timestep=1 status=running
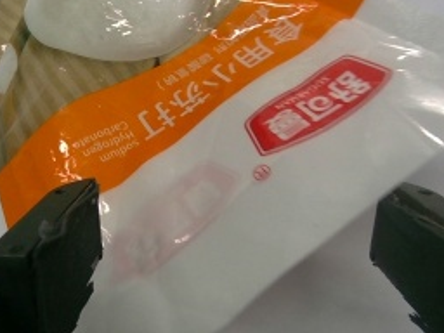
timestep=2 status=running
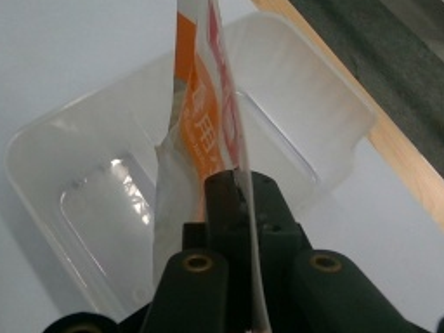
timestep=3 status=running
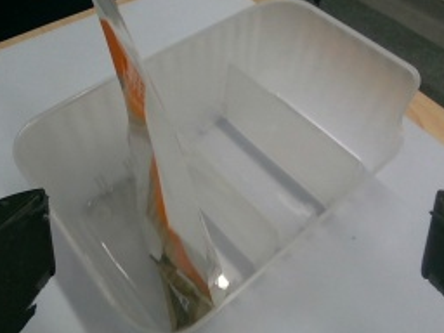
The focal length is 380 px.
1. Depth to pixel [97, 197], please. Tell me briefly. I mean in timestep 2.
Maybe 0.303 m.
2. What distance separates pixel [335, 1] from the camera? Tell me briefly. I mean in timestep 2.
Around 1.478 m.
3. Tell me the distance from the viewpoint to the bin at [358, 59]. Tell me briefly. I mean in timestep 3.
About 0.275 m from the camera.
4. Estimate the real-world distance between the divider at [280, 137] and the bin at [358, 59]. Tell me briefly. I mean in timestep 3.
Roughly 0.078 m in a straight line.
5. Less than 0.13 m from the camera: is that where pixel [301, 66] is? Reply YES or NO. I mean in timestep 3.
NO
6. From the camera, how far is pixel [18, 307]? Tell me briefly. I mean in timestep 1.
Maybe 0.064 m.
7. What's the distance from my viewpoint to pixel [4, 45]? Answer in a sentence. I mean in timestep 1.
I'd say 0.176 m.
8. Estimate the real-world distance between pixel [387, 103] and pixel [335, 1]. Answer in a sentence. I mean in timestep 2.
That's roughly 0.458 m.
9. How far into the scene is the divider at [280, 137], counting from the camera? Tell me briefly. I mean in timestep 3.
Estimated at 0.296 m.
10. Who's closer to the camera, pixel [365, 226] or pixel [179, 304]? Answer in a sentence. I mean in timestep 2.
That would be pixel [179, 304].
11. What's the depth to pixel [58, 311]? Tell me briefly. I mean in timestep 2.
0.263 m.
